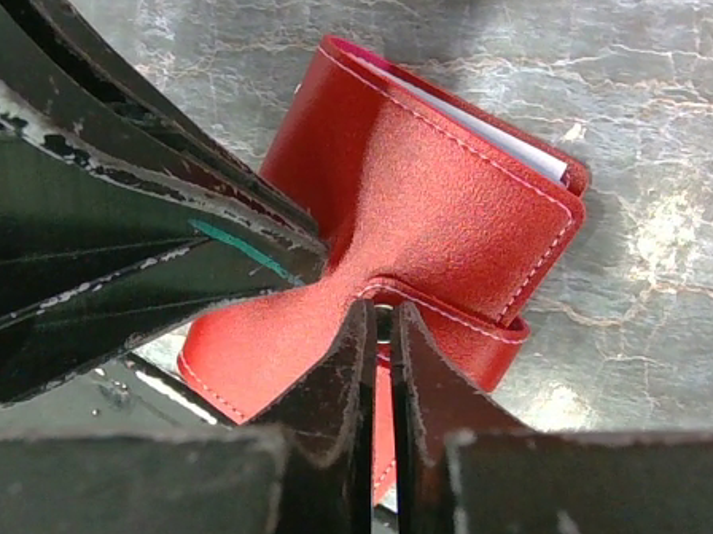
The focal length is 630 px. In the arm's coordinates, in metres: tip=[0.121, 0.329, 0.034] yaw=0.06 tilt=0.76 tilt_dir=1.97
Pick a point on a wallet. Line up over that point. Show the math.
Wallet: at (446, 210)
Going straight down, the gripper lands at: (411, 290)
Gap right in the image ≈ 0.014 m
Gap up in the image ≈ 0.025 m
Image right, in the arm's axes = (cos(yaw), sin(yaw)) = (cos(0.06), sin(0.06)) = (0.998, 0.060)
Image up, in the arm's axes = (-sin(yaw), cos(yaw)) = (-0.060, 0.998)
Move = gap right · image right + gap up · image up = 0.014 · (0.998, 0.060) + 0.025 · (-0.060, 0.998) = (0.012, 0.026) m
Goal = tip + move = (0.121, 0.329) + (0.012, 0.026) = (0.133, 0.355) m
Distance to move = √(0.012² + 0.026²) = 0.029 m
Already lined up (within 0.02 m)? 0.029 ≥ 0.02, so no
